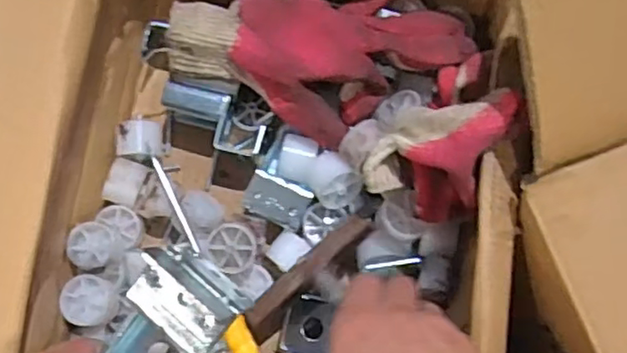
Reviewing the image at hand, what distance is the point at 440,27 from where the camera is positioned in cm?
46.5

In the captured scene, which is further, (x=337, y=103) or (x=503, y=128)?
(x=337, y=103)

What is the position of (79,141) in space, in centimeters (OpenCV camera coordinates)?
(-16.1, -2.4, 43.2)

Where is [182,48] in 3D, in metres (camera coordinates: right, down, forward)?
(-0.094, -0.091, 0.451)

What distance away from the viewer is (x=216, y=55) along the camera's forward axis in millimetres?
450

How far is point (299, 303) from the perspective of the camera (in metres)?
0.474

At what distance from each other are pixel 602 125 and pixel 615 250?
7.1cm

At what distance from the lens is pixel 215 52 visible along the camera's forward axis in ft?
1.472

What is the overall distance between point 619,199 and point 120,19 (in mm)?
353

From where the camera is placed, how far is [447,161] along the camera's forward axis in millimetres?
375

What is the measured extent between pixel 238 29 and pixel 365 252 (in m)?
0.183

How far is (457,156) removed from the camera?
373 millimetres

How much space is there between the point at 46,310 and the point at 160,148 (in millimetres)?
149

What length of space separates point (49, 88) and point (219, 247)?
6.13 inches

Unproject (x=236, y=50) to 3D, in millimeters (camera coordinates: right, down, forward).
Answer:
(-54, -87, 441)

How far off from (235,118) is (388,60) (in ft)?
0.404

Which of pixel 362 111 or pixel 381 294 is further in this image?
pixel 362 111

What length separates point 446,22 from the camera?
1.541ft

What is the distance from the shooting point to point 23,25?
39.8 cm

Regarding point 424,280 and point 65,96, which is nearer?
point 65,96

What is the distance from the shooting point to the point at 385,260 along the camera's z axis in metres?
0.464
